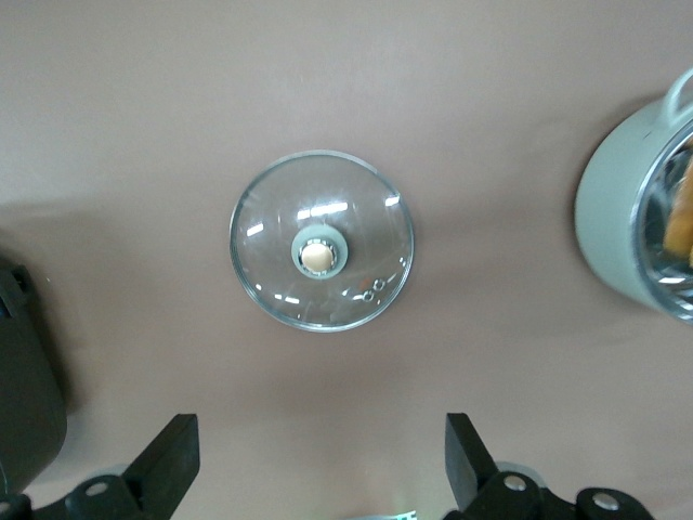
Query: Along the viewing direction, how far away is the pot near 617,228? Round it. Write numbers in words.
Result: Forty-three centimetres
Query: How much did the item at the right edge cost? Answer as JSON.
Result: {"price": null, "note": "can't tell from the photo"}
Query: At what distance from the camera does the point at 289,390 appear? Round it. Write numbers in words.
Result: Sixty-one centimetres
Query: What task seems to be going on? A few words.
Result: Putting a lid on a pot
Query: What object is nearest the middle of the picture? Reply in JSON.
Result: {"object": "round glass lid with a knob"}
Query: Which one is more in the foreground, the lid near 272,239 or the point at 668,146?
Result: The point at 668,146
